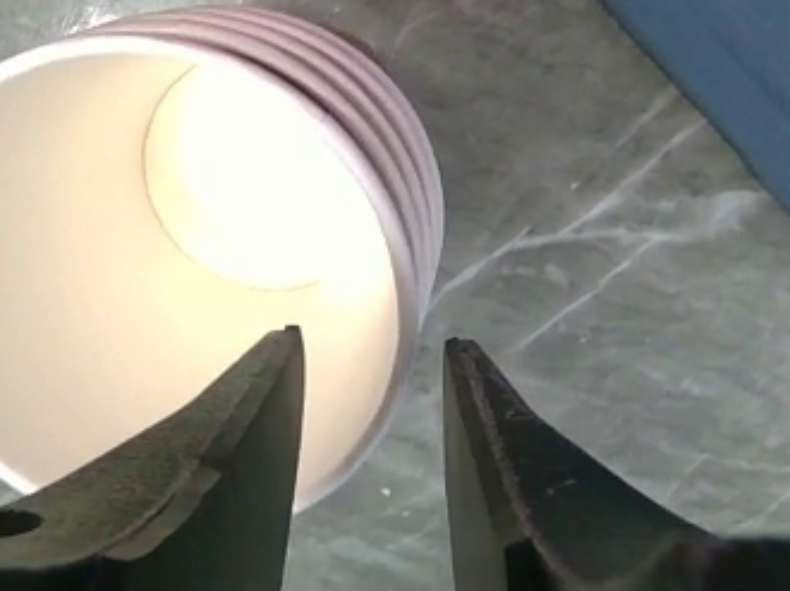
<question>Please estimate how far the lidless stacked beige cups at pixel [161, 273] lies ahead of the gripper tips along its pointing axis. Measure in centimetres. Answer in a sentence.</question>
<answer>The forward offset of the lidless stacked beige cups at pixel [161, 273] from the gripper's fingertips along the approach axis is 5.2 cm.</answer>
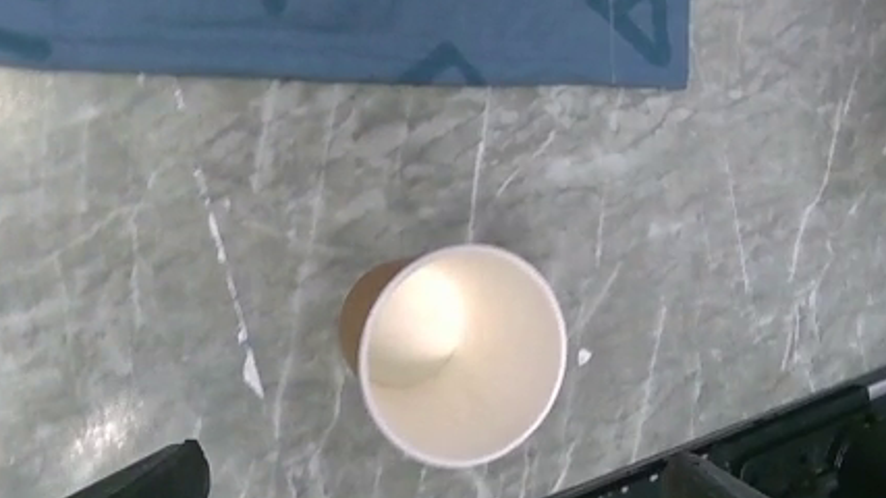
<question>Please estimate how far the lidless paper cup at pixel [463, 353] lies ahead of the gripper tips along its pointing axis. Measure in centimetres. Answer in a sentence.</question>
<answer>The forward offset of the lidless paper cup at pixel [463, 353] from the gripper's fingertips along the approach axis is 18.4 cm.</answer>
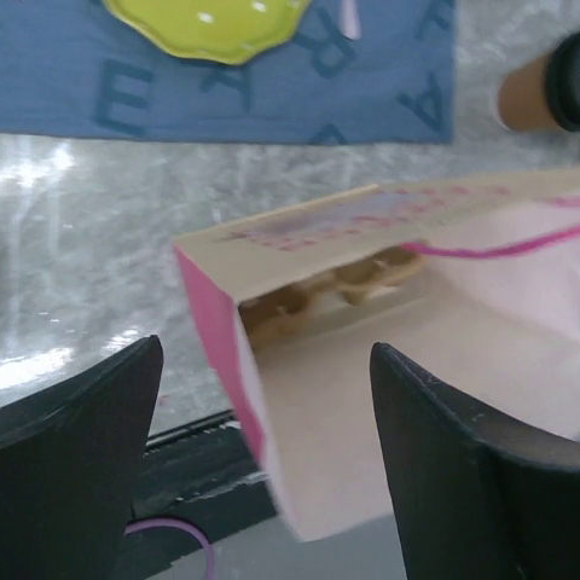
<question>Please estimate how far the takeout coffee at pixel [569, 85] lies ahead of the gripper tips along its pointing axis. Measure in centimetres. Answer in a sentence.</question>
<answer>The forward offset of the takeout coffee at pixel [569, 85] from the gripper's fingertips along the approach axis is 32.3 cm.</answer>
